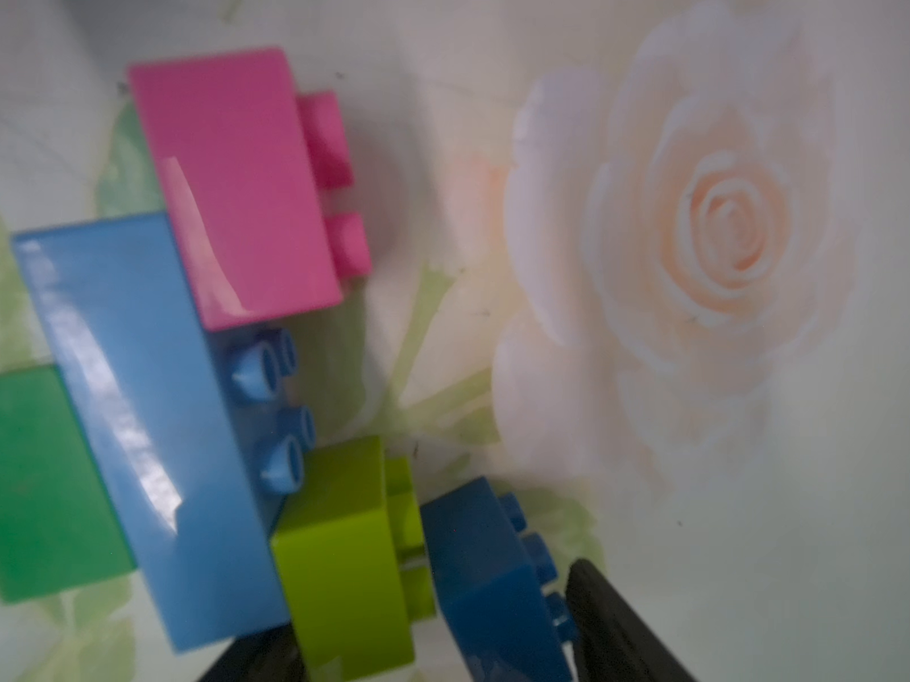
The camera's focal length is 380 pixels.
Hey, the place where the dark green brick at (15, 479) is: how would the light-blue bar at (144, 414) have to move to get there, in the camera's left/right, up/down and forward/back? Give it in centimeters. Positive means right and down and forward.
(-2.5, +1.1, +0.4)
Which way — left or right — should the gripper slide to line up with the lime brick at (346, 556)?
left
which way does the light-blue bar need to move to get to the dark blue brick at (493, 585)? left or right?
right
If someone slid the dark blue brick at (493, 585) over to the light-blue bar, would it travel up or down in the frame?
up
